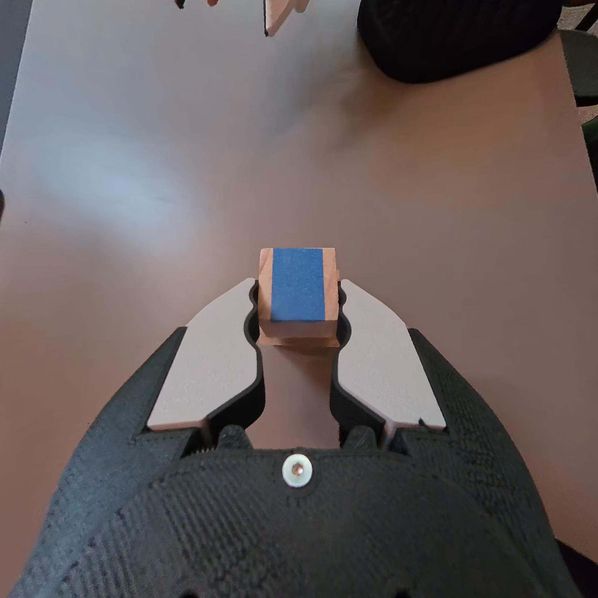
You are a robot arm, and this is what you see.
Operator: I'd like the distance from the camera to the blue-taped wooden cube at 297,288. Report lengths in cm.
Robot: around 12.2 cm
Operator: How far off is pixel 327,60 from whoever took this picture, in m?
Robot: around 0.259 m
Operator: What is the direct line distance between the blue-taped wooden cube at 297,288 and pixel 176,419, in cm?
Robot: around 7.6 cm
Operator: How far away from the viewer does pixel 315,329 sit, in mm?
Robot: around 127 mm
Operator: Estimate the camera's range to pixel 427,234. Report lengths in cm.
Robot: around 22.1 cm
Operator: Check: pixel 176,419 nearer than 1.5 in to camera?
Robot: no
